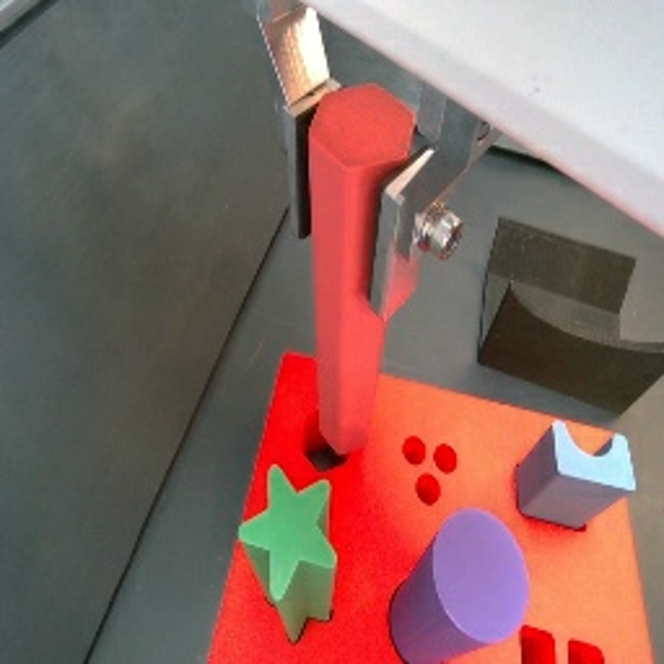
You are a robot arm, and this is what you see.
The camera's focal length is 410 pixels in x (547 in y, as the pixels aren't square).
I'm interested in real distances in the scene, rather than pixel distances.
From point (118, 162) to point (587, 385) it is 38.4 cm.
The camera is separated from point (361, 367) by 18.6 cm.
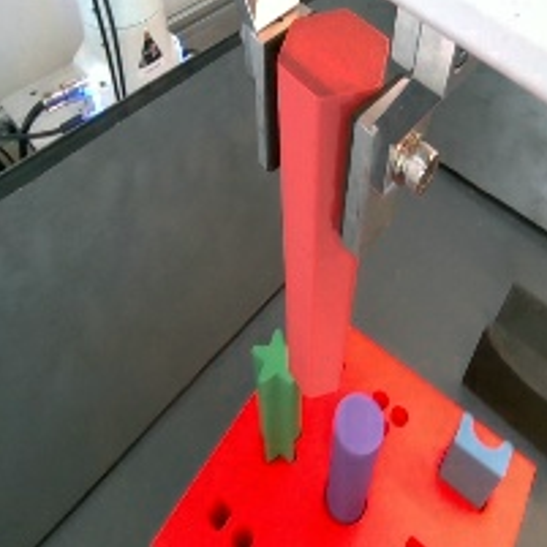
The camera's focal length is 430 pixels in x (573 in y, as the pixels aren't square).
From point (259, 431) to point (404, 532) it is 13.4 cm.
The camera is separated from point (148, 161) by 43.8 cm.
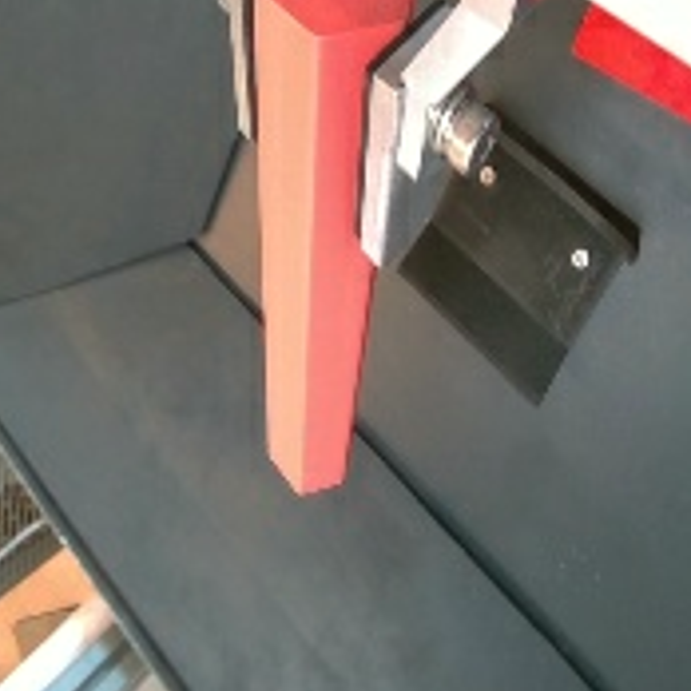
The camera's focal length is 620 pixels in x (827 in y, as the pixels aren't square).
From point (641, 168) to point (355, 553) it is 29.4 cm.
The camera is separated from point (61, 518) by 50.4 cm.
